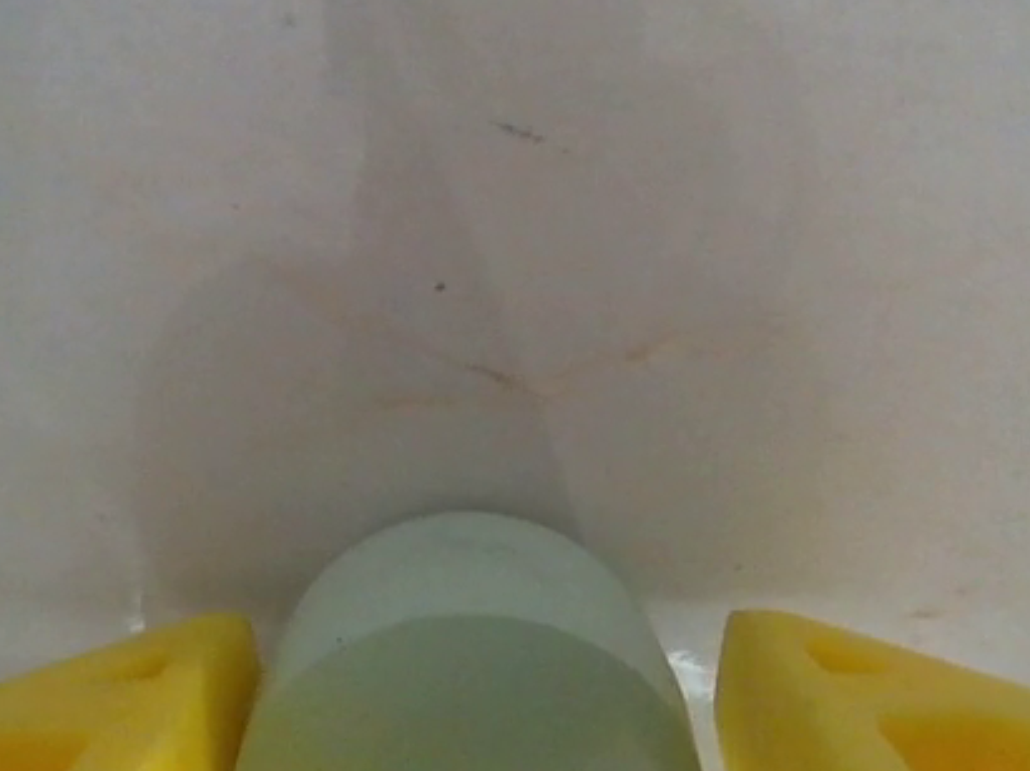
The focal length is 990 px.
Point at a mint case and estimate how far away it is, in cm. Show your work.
Pixel: (468, 701)
Edges: (257, 705), (684, 705)
Size in the image = 684 − 257 = 427 px
True size ≈ 3.5 cm
Distance from the camera = focal length × true size / size in the image = 990 × 3.5 / 427 = 8.1 cm
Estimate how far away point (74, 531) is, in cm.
10.1
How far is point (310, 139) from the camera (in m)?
0.091
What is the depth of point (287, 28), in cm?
8.9
